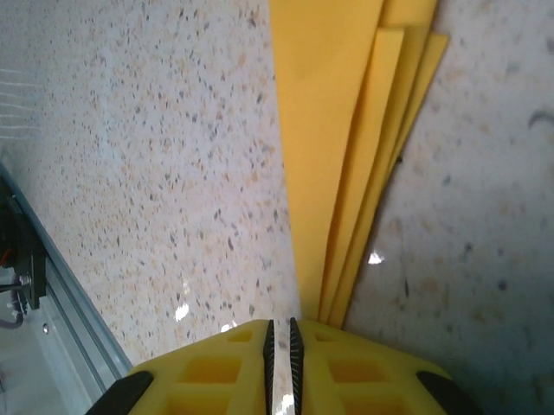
**Question:** State how much farther from the camera point <91, 298> is than point <304, 284>.
**Answer:** 0.140 m.

**Question:** How far is point <98, 41> from me, looking through this camera?
**Answer:** 0.175 m.

**Question:** If you stretched a string from point <267, 331> straight to point <98, 41>, how long would it be?
**Answer:** 0.176 m.

**Question:** What's farther from the viewpoint: point <505, 326> or point <72, 80>?
**Answer:** Point <72, 80>.

**Question:** How much farther into the scene does point <139, 252> lie than point <267, 331>?
**Answer:** 0.084 m.

**Question:** If you stretched a string from point <72, 80> straight to point <139, 252>, how long would it be?
**Answer:** 0.125 m.

